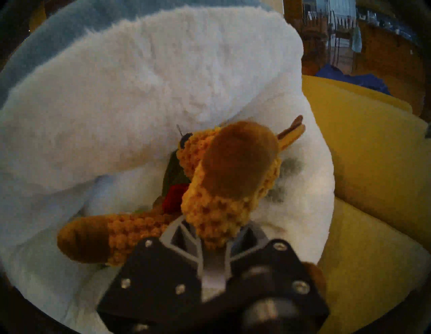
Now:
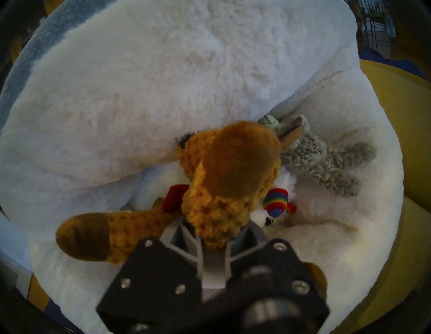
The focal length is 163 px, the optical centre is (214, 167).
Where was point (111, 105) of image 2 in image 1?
[66, 128]
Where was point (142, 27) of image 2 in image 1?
[94, 68]
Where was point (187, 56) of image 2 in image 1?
[131, 90]
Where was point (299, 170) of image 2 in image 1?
hidden
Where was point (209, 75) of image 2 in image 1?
[151, 104]
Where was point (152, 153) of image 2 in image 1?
[102, 165]
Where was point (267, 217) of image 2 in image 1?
hidden
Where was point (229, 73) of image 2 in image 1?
[169, 103]
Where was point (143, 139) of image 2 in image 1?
[93, 154]
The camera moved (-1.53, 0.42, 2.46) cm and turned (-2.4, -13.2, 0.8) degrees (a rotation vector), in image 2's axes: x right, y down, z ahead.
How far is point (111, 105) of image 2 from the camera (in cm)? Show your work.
In image 1: (66, 128)
Lens distortion: too large to triangulate
Depth by eye ≈ 7.1 cm
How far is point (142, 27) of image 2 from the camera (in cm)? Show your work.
In image 1: (94, 68)
Lens distortion: too large to triangulate
Depth by eye ≈ 5.7 cm
